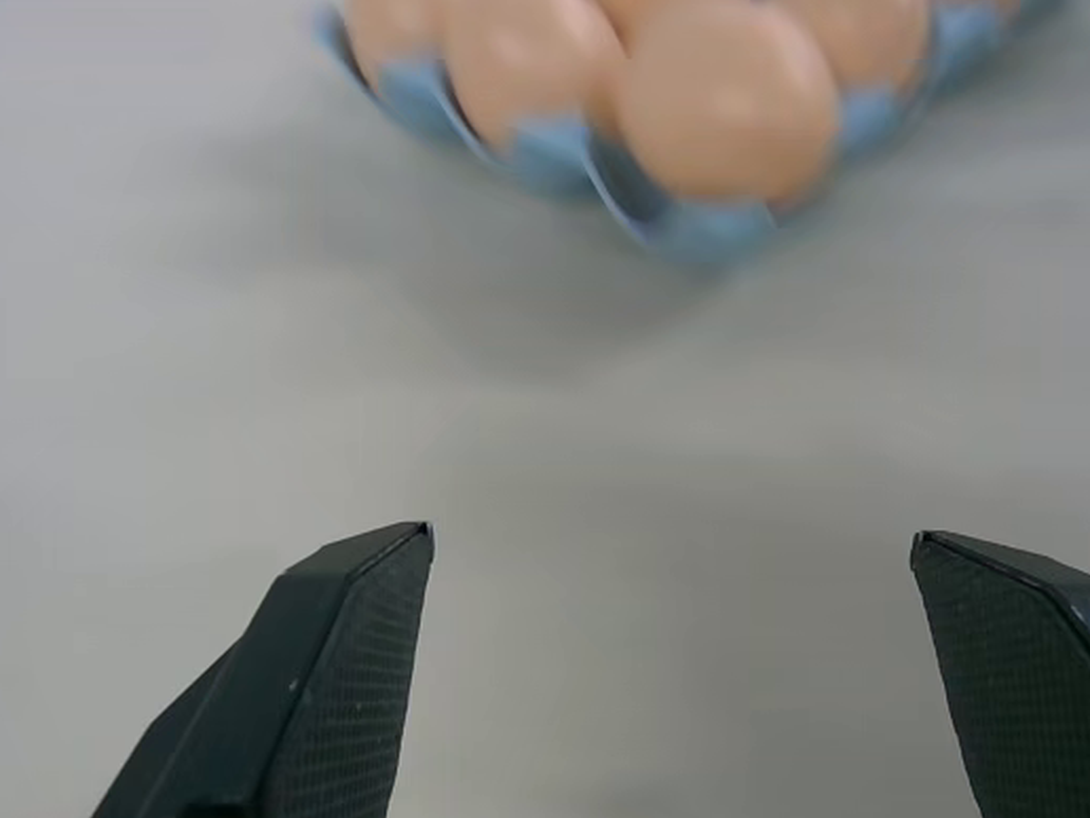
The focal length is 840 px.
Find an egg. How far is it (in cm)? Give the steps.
Position in the image: (725, 96)
Opposite edges: (617, 95), (839, 107)
Span in the image = √((839 − 617)² + (107 − 95)²) = 222 px
True span ≈ 4.9 cm
Distance = focal length × true span / span in the image = 840 × 4.9 / 222 = 18.5 cm
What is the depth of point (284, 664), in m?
0.066
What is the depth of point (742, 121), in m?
0.177
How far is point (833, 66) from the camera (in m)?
0.184
